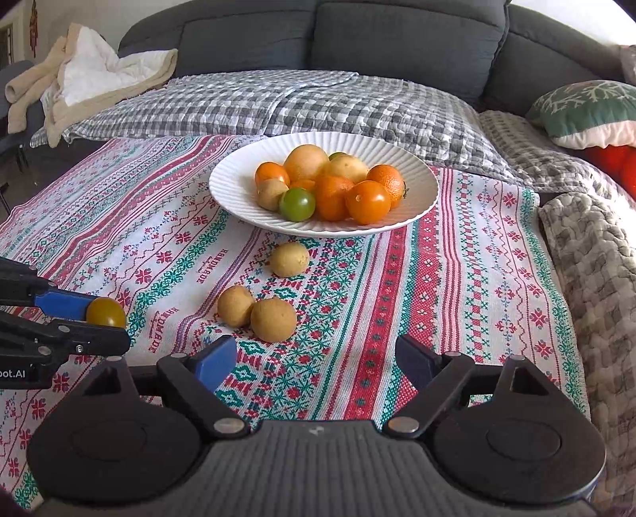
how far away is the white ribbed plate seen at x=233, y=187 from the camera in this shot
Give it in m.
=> 0.255 m
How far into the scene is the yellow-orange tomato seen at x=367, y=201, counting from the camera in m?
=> 0.199 m
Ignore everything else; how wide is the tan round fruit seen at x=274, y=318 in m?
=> 0.027 m
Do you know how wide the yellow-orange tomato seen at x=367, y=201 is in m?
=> 0.031 m
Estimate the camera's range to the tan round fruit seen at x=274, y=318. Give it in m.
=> 0.166 m
